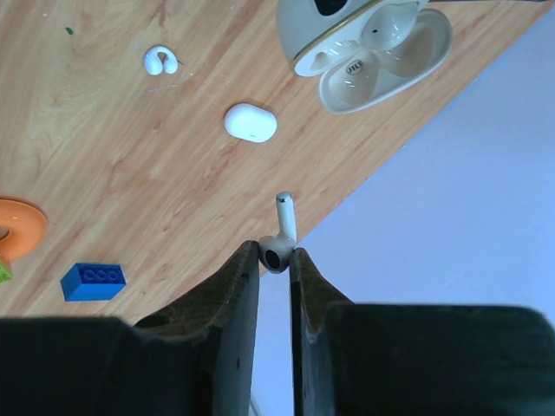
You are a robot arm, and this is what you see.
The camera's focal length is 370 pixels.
Give your best guess for how wide the blue brick is. Measure in millimeters. Return JSON.
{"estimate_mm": 48}
Which lies at a shorter distance from the camera: the blue brick or the charging case? Return JSON.
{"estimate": "charging case"}
Quick one: depth of the earbud near (x=155, y=65), in millimeters? Return JSON.
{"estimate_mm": 308}
